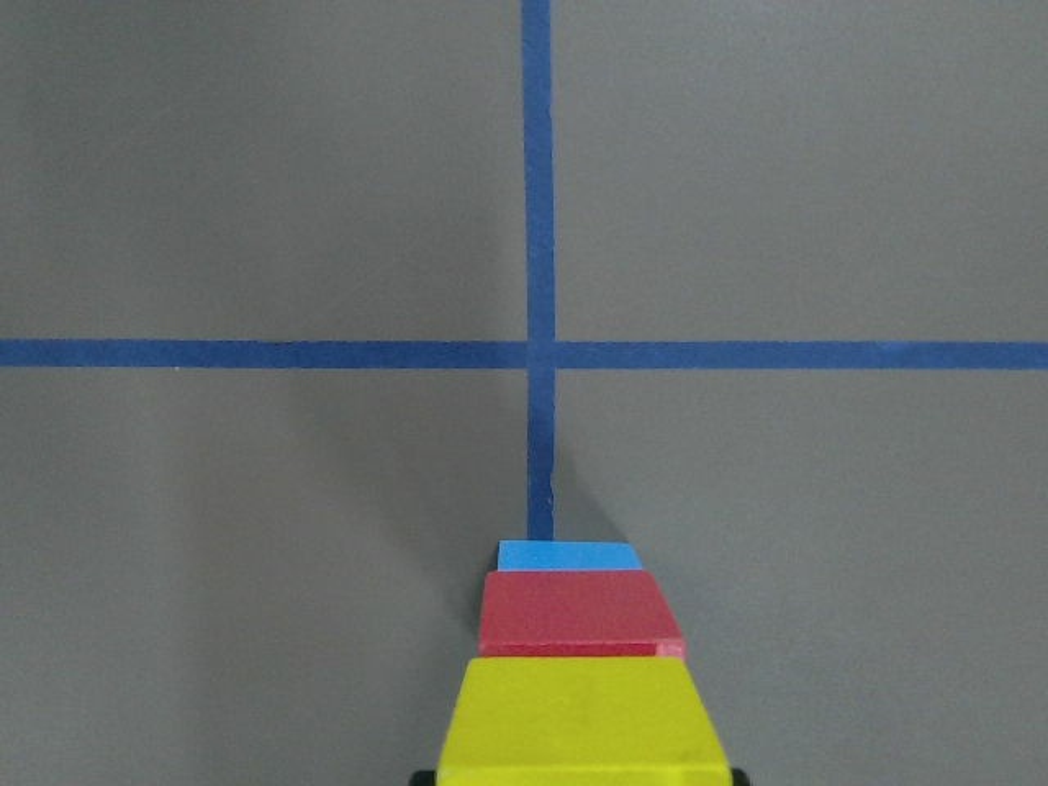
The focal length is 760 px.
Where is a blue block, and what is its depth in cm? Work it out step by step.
Pixel: (569, 555)
Endpoints: (498, 555), (636, 555)
Size in the image = 636 - 498 = 138 px
Real size ≈ 4.9 cm
Depth = focal length × real size / size in the image = 760 × 4.9 / 138 = 27.0 cm
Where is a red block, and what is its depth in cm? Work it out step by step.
Pixel: (578, 613)
Endpoints: (482, 611), (674, 615)
Size in the image = √((674 - 482)² + (615 - 611)²) = 192 px
Real size ≈ 5.2 cm
Depth = focal length × real size / size in the image = 760 × 5.2 / 192 = 20.6 cm
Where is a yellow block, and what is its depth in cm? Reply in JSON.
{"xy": [582, 721], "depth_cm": 15.4}
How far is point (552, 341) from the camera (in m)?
0.275
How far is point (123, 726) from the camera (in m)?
0.294
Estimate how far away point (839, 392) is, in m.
0.277
